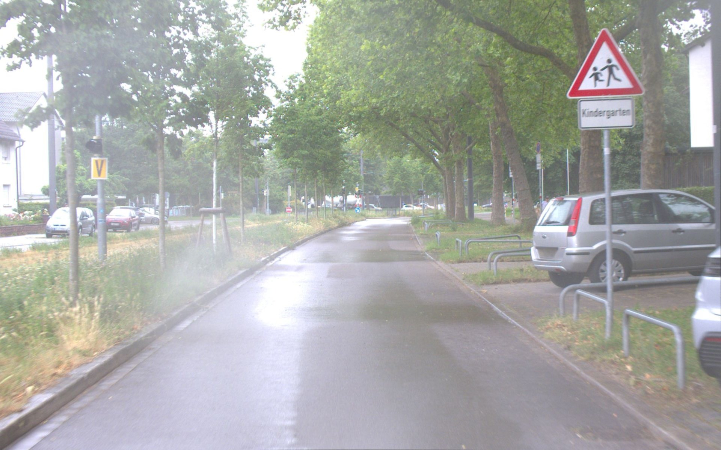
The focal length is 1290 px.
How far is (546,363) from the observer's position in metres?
12.5

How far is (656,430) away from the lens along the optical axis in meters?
8.67

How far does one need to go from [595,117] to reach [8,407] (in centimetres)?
757

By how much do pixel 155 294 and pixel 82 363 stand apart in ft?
16.4

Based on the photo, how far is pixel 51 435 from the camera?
27.2ft

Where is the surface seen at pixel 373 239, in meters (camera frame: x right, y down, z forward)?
(0.18, 0.21, 14.30)

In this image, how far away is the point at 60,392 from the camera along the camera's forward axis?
32.2 feet

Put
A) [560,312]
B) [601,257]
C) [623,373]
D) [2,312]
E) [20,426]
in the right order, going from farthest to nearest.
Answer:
[601,257] → [560,312] → [2,312] → [623,373] → [20,426]

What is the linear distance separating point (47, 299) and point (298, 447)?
273 inches

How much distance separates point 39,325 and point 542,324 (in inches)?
241

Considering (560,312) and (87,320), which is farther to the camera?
(560,312)

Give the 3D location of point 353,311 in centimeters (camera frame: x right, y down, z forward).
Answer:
(-6, 126, 1778)

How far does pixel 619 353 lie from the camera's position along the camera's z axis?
12407mm

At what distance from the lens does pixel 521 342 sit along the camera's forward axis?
1418 centimetres

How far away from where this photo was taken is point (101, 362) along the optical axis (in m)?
11.4

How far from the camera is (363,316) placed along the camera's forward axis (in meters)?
17.0

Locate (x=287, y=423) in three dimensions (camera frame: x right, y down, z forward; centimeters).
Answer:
(-50, 143, 913)

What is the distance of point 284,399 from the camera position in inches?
396

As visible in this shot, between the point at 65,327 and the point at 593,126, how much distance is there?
6014 mm

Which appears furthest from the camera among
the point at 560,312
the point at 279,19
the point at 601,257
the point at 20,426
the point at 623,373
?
the point at 279,19

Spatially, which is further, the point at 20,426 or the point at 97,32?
the point at 97,32

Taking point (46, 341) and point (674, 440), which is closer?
point (674, 440)

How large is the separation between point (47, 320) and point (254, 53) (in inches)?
928
